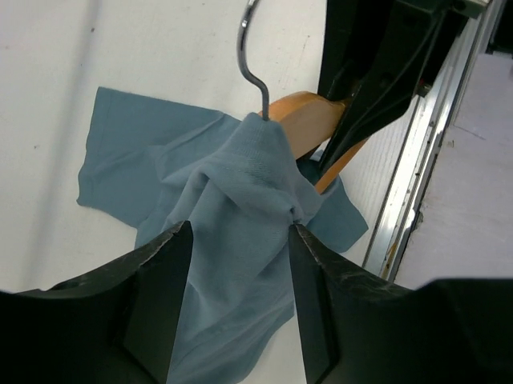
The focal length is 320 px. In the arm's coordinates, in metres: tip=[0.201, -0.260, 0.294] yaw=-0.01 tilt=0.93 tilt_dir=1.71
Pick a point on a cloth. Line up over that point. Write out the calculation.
Cloth: pixel (166, 163)
Where the gripper would land: (247, 227)
Gap right in the picture ~ -0.176 m
Gap up in the picture ~ 0.071 m
Picture right, in the arm's axes = (cos(yaw), sin(yaw)) = (cos(-0.01), sin(-0.01)) = (1.000, -0.010)
Picture up, in the arm's axes = (-sin(yaw), cos(yaw)) = (0.010, 1.000)
Move = gap right * picture right + gap up * picture up = -0.176 * (1.000, -0.010) + 0.071 * (0.010, 1.000) = (-0.175, 0.073) m
New position = tip + move = (0.201, -0.260) + (-0.175, 0.073) = (0.026, -0.187) m
Length of the move = sqrt((-0.175)**2 + 0.073**2) = 0.190 m
Lined up to begin with (within 0.02 m)? 0.190 >= 0.02, so no
